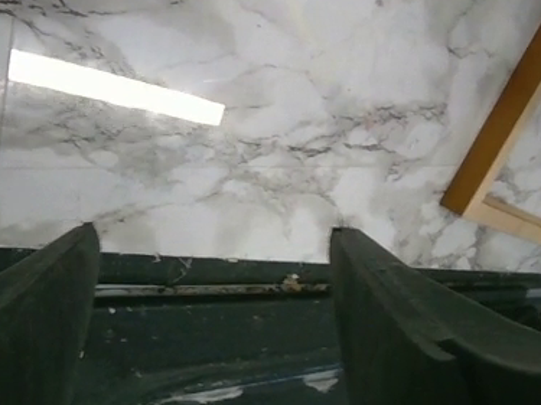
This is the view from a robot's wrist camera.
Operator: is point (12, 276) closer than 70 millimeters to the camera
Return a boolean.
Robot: false
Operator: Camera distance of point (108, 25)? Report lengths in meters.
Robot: I'd say 0.200 meters.
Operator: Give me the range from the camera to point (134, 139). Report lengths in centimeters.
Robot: Looks like 23.0 centimeters.
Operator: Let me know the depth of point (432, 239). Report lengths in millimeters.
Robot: Roughly 429 millimeters.
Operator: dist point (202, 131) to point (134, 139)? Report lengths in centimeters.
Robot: Straight line: 3.3 centimeters.
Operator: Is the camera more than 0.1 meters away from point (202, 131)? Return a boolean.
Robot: true
